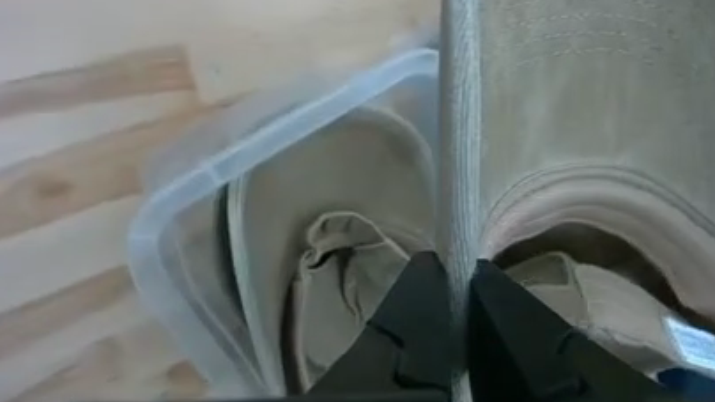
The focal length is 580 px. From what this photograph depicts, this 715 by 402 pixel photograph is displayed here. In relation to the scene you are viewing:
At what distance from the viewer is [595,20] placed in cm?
15.0

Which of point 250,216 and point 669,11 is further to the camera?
point 250,216

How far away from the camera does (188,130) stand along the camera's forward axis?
38.9 cm

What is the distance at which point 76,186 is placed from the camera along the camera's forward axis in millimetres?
369

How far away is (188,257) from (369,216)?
0.12 metres

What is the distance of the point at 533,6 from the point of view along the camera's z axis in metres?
0.14

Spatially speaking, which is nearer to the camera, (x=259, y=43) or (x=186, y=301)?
(x=186, y=301)

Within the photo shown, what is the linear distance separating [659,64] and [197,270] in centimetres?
20.7

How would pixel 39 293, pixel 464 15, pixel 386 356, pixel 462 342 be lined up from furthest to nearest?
pixel 39 293, pixel 464 15, pixel 462 342, pixel 386 356

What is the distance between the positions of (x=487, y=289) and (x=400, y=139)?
0.833ft

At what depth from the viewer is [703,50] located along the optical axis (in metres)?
0.15

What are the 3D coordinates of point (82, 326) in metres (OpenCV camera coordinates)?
(-0.181, 0.083, 0.399)

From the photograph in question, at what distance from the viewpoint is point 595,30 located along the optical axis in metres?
0.15

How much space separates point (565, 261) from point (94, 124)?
0.994 feet

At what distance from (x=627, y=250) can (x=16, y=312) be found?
36.4 centimetres

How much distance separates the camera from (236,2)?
37.6 centimetres

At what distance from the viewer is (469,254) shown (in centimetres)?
9.8

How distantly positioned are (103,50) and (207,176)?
150 millimetres

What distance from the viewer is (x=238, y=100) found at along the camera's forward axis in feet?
1.30

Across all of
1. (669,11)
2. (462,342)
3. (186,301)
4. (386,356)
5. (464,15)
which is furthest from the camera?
(186,301)

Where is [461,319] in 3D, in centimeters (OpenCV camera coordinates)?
(1.6, 1.8, 8.8)

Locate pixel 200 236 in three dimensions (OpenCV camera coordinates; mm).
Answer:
(-69, 16, 264)
